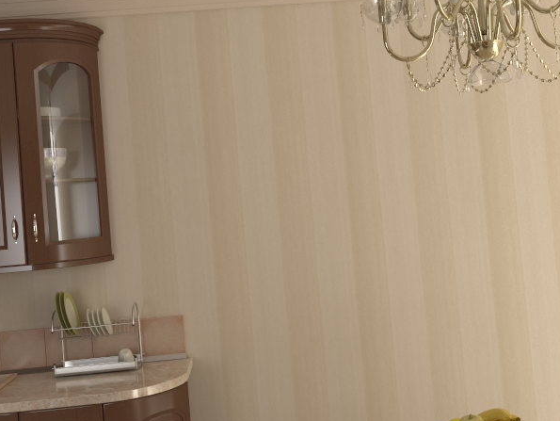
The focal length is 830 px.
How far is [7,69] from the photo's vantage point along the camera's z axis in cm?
340

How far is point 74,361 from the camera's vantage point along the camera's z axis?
3.68 m

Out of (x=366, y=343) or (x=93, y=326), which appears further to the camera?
(x=366, y=343)

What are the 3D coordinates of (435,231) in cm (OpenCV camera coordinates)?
(71, 9, 379)

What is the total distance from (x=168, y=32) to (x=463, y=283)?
175 centimetres

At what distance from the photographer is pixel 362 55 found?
3.77 meters

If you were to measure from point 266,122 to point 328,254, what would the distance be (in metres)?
0.65

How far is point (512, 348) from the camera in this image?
3811 mm

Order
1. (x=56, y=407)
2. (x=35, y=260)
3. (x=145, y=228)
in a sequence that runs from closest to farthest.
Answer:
(x=56, y=407), (x=35, y=260), (x=145, y=228)

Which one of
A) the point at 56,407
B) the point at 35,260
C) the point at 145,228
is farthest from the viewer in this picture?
the point at 145,228

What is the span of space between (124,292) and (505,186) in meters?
1.79

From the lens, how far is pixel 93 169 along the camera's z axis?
360cm

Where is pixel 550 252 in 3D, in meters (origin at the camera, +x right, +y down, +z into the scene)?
(1.24, 0.19, 3.82)

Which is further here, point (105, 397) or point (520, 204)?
point (520, 204)

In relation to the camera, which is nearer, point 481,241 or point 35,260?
point 35,260

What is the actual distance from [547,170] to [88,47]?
7.00 ft

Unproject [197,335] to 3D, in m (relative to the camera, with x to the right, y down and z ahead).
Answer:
(-0.37, 0.55, 3.74)

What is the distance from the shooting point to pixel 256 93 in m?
3.75

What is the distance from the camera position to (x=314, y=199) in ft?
12.4

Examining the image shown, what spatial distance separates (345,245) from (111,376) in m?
1.15

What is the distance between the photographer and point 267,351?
3760mm

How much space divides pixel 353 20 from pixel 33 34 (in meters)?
1.40

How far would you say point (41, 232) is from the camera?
342 cm
